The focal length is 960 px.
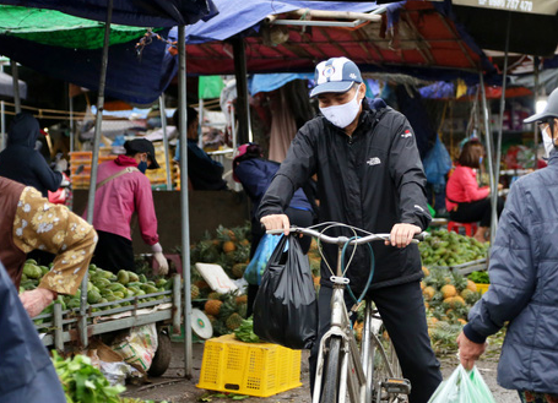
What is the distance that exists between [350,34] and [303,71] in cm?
192

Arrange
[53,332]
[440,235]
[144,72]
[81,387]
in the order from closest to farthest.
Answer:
[81,387], [53,332], [144,72], [440,235]

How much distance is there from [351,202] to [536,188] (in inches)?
54.0

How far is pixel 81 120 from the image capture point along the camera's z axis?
57.3 feet

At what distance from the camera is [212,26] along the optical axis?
29.6ft

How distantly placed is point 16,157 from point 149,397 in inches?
90.5

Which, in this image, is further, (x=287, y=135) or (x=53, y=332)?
(x=287, y=135)

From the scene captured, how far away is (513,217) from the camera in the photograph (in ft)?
11.5

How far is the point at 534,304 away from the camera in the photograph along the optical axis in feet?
11.3

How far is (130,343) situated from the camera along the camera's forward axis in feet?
23.4

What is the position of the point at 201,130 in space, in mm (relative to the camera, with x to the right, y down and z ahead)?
(-1566, -1442, 19359)

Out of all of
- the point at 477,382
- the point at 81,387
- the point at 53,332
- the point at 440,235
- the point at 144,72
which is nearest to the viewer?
the point at 81,387

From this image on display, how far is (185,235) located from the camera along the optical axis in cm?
750

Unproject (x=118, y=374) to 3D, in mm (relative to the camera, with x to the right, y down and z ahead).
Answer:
(-1141, 1227, 6814)

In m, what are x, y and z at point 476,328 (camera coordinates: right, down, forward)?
(0.74, 0.48, 3.58)

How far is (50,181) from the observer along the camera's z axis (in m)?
7.88

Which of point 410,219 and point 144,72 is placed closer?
point 410,219

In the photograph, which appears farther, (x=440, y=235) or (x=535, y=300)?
(x=440, y=235)

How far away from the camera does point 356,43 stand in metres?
11.8

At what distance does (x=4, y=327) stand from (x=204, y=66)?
11156 millimetres

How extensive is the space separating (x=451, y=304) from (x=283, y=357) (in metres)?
3.06

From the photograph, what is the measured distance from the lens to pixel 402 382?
189 inches

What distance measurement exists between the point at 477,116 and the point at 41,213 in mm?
12377
